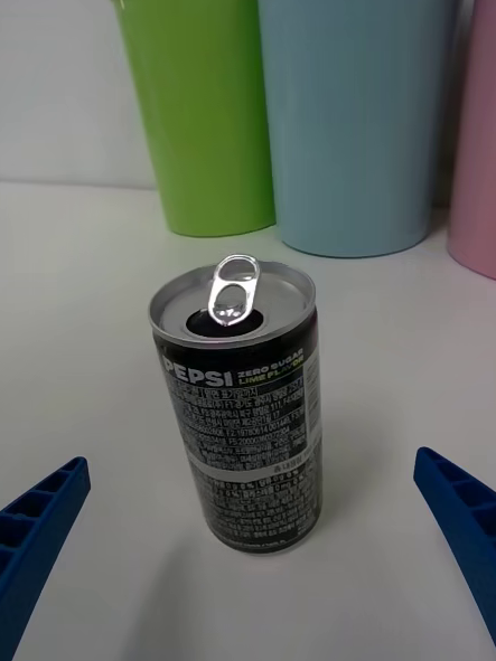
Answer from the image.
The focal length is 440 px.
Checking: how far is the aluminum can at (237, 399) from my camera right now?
approx. 12.7 centimeters
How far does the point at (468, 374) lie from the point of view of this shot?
approx. 24.6 centimeters
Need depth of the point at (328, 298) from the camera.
approx. 33.7 centimeters
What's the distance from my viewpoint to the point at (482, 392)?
approx. 23.3 centimeters
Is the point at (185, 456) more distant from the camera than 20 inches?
no
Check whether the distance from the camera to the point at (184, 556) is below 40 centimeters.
yes
